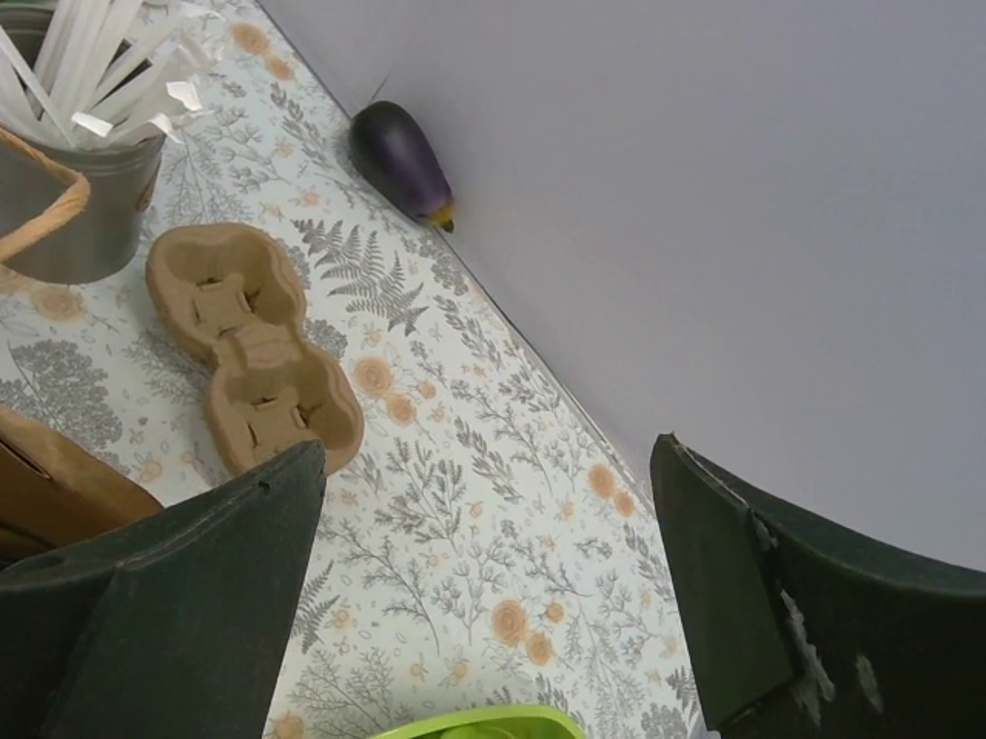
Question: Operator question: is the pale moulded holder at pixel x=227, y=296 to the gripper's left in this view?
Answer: Yes.

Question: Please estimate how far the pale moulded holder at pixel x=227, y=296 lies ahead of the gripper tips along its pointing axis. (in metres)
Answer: 0.287 m.

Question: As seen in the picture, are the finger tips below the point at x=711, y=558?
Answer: No.

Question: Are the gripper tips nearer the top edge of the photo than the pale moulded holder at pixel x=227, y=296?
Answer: No.

